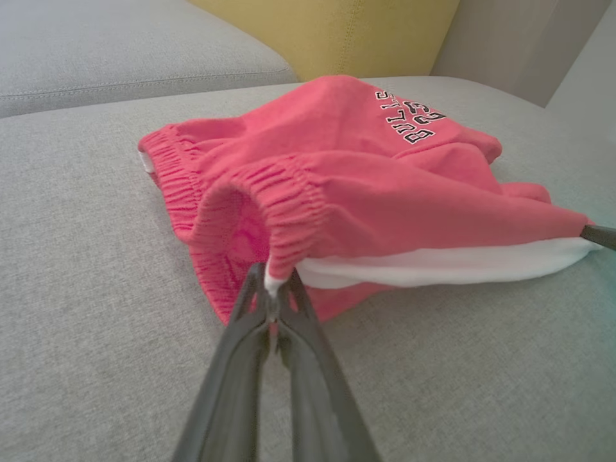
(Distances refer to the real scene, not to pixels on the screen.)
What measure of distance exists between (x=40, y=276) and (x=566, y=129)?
24.07 inches

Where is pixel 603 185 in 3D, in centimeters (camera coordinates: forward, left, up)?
(35.1, -30.8, 4.7)

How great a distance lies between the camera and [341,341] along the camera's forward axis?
15.6cm

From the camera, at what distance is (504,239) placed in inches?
7.48

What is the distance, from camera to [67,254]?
154 mm

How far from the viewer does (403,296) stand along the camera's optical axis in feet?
0.605

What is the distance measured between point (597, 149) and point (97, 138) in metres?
0.577

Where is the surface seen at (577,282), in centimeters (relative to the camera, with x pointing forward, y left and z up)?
(23.2, -18.8, -3.6)

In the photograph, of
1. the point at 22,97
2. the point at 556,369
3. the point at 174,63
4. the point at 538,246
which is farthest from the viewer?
the point at 174,63

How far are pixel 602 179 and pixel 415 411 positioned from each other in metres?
0.373

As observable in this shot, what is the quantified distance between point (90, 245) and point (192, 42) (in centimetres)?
53.9

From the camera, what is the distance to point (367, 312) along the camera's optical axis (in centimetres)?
17.1

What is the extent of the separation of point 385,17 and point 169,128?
581mm

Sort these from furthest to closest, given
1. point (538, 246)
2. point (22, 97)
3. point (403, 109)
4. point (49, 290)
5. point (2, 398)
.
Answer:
point (22, 97) → point (403, 109) → point (538, 246) → point (49, 290) → point (2, 398)

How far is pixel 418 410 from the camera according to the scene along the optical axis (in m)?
0.145

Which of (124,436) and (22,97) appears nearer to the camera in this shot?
(124,436)

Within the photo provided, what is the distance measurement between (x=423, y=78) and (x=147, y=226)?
54.1 cm

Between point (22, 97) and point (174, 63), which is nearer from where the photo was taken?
point (22, 97)

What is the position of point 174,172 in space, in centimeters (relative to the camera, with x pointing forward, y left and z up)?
(15.1, 6.7, 3.0)

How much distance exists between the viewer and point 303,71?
68.3cm

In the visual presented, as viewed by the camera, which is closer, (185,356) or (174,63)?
(185,356)

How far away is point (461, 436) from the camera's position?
0.143m

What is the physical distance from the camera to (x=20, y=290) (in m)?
0.134
